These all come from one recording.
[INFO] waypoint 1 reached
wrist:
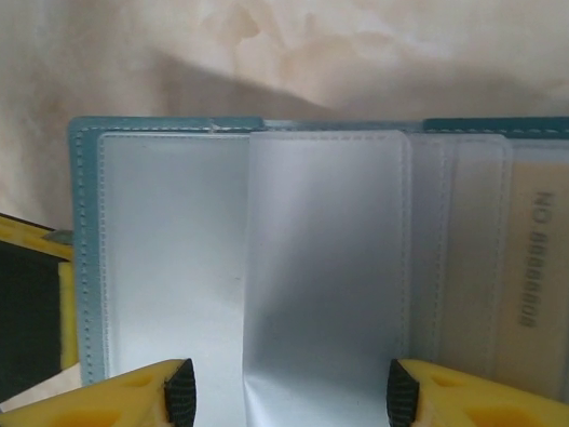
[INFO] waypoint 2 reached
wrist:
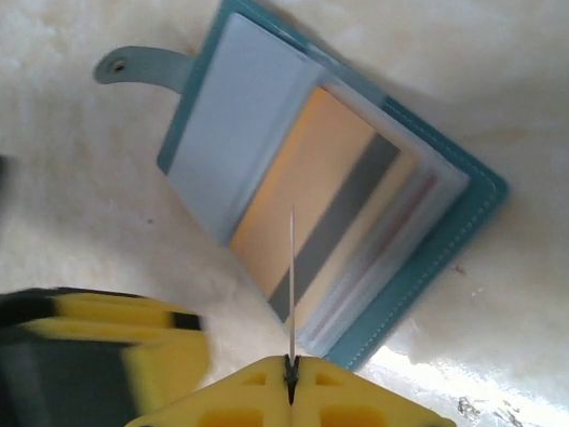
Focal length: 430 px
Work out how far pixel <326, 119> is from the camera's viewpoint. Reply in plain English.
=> Somewhere near 6.4 inches.
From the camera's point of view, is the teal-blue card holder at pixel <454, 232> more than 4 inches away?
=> Yep
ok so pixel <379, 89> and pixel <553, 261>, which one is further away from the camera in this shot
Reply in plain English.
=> Probably pixel <379, 89>.
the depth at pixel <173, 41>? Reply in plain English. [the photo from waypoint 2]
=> Pixel <173, 41> sits about 9.5 inches away.
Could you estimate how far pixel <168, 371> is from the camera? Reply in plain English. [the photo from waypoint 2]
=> 5.8 inches from the camera.
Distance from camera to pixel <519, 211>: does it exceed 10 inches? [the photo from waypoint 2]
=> Nope
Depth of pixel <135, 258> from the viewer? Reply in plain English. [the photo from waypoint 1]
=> It's 4.9 inches away.
